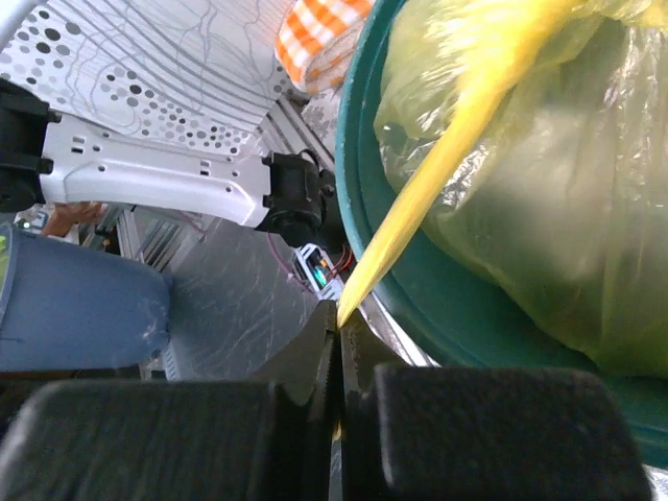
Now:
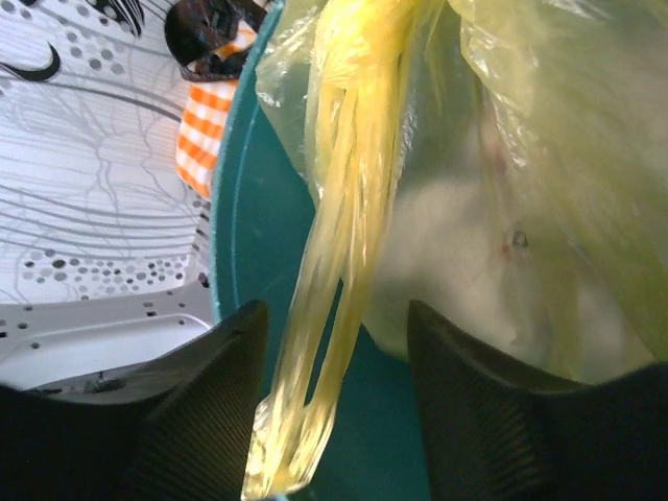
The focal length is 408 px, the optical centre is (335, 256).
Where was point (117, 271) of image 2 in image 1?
[182, 120]
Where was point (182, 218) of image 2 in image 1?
[258, 96]
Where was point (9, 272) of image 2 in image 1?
[92, 78]
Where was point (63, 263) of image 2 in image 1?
[139, 91]
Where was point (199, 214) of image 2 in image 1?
[276, 99]
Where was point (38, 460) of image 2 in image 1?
on the gripper
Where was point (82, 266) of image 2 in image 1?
[154, 101]
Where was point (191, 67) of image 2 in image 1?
out of view
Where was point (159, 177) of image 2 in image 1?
[254, 47]
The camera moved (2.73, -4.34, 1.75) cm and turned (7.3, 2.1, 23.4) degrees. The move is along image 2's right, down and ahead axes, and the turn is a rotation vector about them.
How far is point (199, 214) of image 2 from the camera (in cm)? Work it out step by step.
Match in image 1: (276, 99)
Lens distortion: small
With the camera's turn undone = (276, 99) rotated by (-7.3, -2.1, -23.4) degrees = (218, 192)
Disparity in y = 192 - 214 = -22 px
Pixels from centre = 192 - 256 = -64 px
Depth = (focal length · move down - pixels from centre · move ahead) / disparity = (408 · (-4.34) - (-64) · 1.75) / (-22) = (-1770.72 - (-112)) / (-22) = -1658.72 / (-22) = 75.4 cm
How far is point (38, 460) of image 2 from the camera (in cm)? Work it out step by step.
Match in image 1: it moves with the camera, so can't triangulate
Depth ≈ 4.1 cm
